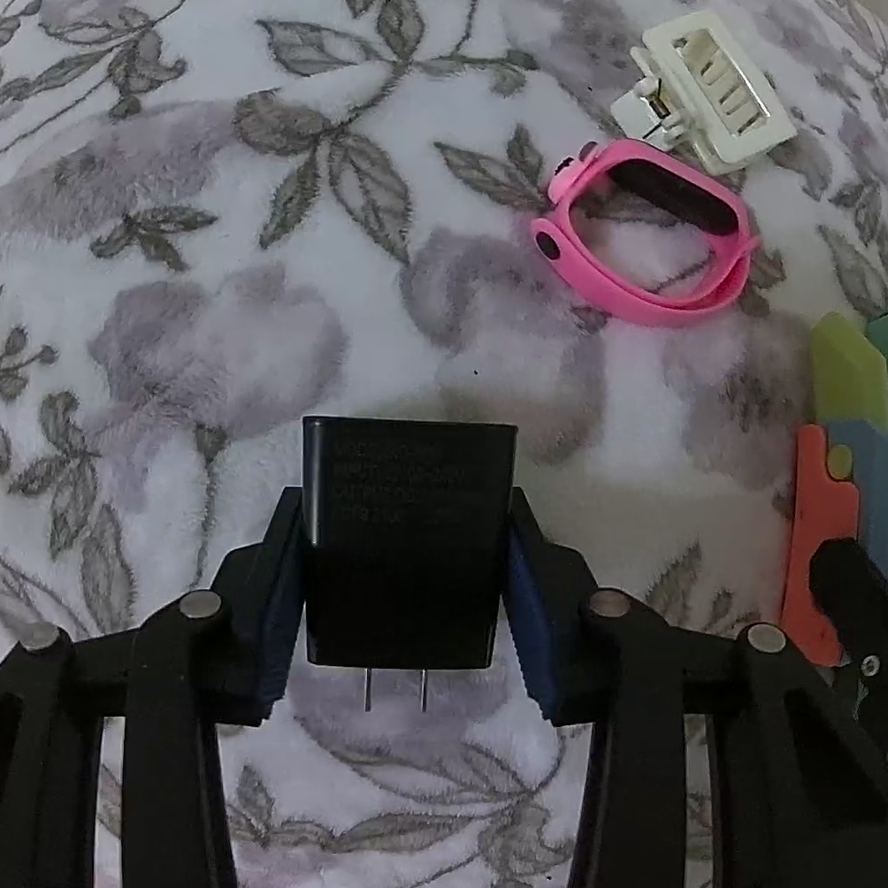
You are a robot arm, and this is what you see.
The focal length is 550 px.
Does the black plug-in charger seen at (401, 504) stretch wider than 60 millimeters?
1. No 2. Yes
1.
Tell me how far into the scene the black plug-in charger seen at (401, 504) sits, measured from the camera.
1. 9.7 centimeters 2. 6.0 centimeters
1.
